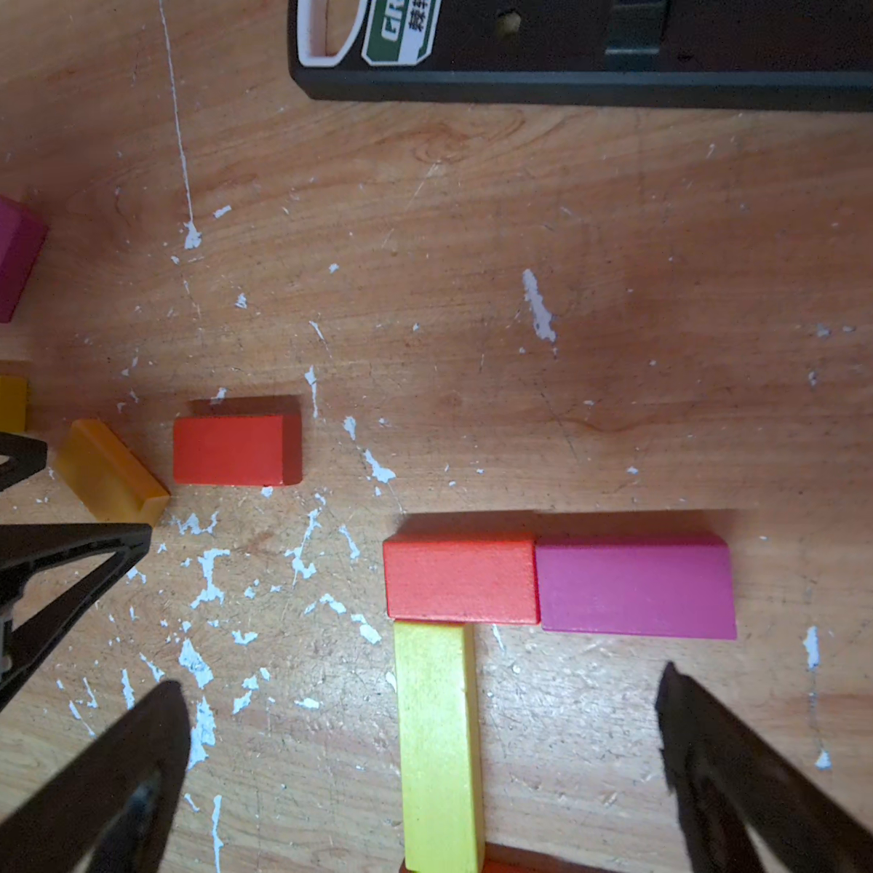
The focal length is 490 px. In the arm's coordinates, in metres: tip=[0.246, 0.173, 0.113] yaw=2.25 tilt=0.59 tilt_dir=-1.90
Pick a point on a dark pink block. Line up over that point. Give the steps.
Dark pink block: at (639, 586)
Going straight down, the gripper lands at: (509, 584)
Error right in the picture ~ 0.044 m
Error up in the picture ~ 0.003 m
Picture right, in the arm's axes = (cos(yaw), sin(yaw)) = (cos(2.25), sin(2.25)) = (-0.628, 0.778)
Picture up, in the arm's axes = (-sin(yaw), cos(yaw)) = (-0.778, -0.628)
Move = error right * picture right + error up * picture up = 0.044 * (-0.628, 0.778) + 0.003 * (-0.778, -0.628) = (-0.030, 0.032) m
New position = tip + move = (0.246, 0.173) + (-0.030, 0.032) = (0.216, 0.205) m
Distance to move = sqrt((-0.030)**2 + 0.032**2) = 0.044 m
Lined up to begin with (within 0.02 m)? 0.044 >= 0.02, so no
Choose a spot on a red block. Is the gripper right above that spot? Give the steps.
Red block: at (450, 577)
Going straight down, the gripper lands at: (509, 584)
Error right in the picture ~ -0.021 m
Error up in the picture ~ 0.001 m
Picture right, in the arm's axes = (cos(yaw), sin(yaw)) = (cos(2.25), sin(2.25)) = (-0.628, 0.778)
Picture up, in the arm's axes = (-sin(yaw), cos(yaw)) = (-0.778, -0.628)
Move = error right * picture right + error up * picture up = -0.021 * (-0.628, 0.778) + 0.001 * (-0.778, -0.628) = (0.012, -0.017) m
New position = tip + move = (0.246, 0.173) + (0.012, -0.017) = (0.258, 0.156) m
Distance to move = sqrt(0.012**2 + (-0.017)**2) = 0.021 m
Lined up (within 0.02 m)? 0.021 >= 0.02, so no
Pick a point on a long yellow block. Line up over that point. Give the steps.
Long yellow block: at (441, 762)
Going straight down, the gripper lands at: (509, 584)
Error right in the picture ~ -0.025 m
Error up in the picture ~ -0.066 m
Picture right, in the arm's axes = (cos(yaw), sin(yaw)) = (cos(2.25), sin(2.25)) = (-0.628, 0.778)
Picture up, in the arm's axes = (-sin(yaw), cos(yaw)) = (-0.778, -0.628)
Move = error right * picture right + error up * picture up = -0.025 * (-0.628, 0.778) + (-0.066) * (-0.778, -0.628) = (0.067, 0.022) m
New position = tip + move = (0.246, 0.173) + (0.067, 0.022) = (0.313, 0.195) m
Distance to move = sqrt(0.067**2 + 0.022**2) = 0.071 m
Lined up to begin with (within 0.02 m)? 0.071 >= 0.02, so no
